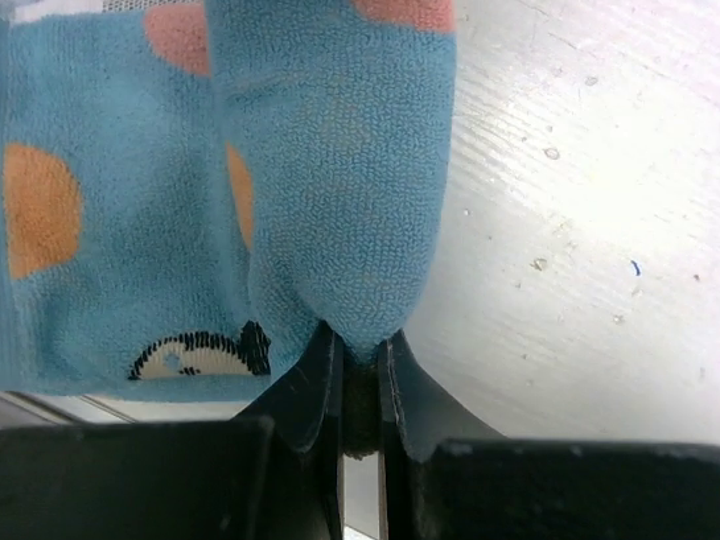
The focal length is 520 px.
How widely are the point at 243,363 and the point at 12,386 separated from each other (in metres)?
0.071

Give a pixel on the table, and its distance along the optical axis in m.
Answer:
(622, 211), 0.165 m

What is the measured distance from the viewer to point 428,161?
0.134m

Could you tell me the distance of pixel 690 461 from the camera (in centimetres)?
3.2

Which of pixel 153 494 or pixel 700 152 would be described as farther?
pixel 700 152

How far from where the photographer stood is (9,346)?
6.18 inches

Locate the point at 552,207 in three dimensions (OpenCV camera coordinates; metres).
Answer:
(0.063, -0.020, 0.167)

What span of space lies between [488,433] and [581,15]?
140 millimetres

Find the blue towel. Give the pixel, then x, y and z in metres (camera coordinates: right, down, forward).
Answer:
(330, 144), at (-0.007, -0.032, 0.132)

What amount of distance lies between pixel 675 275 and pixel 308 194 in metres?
0.122

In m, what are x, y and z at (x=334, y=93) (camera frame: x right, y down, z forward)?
(-0.006, -0.045, 0.132)

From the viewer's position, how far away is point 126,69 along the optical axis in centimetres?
16.0

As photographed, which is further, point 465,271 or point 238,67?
point 465,271

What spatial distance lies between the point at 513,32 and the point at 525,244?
0.067 m

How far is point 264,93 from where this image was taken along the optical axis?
0.457ft

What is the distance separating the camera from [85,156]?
0.160 meters

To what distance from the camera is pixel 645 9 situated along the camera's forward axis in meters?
0.157

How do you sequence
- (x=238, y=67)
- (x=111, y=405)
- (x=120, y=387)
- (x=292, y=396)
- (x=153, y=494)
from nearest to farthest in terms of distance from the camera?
1. (x=153, y=494)
2. (x=292, y=396)
3. (x=238, y=67)
4. (x=120, y=387)
5. (x=111, y=405)

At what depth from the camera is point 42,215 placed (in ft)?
0.520
